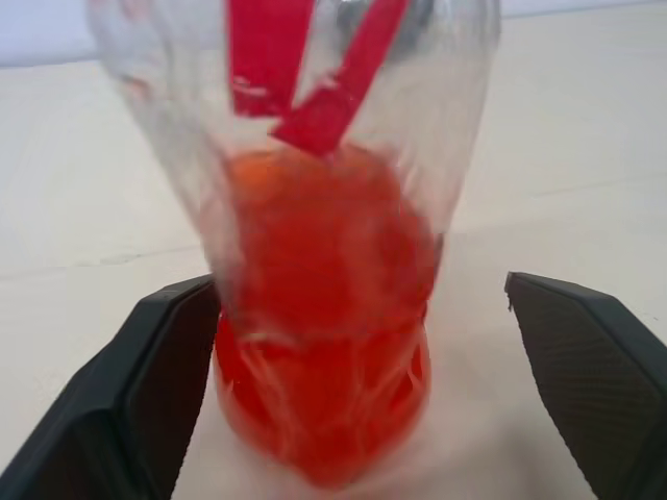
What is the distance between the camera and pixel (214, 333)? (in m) 0.088 m.
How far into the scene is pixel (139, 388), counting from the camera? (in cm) 5.9 cm.
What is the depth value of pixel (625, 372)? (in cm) 6.3 cm.
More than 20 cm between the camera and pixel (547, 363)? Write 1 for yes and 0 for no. 0
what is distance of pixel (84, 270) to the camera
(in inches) 7.2 in.
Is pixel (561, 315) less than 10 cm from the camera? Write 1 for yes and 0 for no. 1
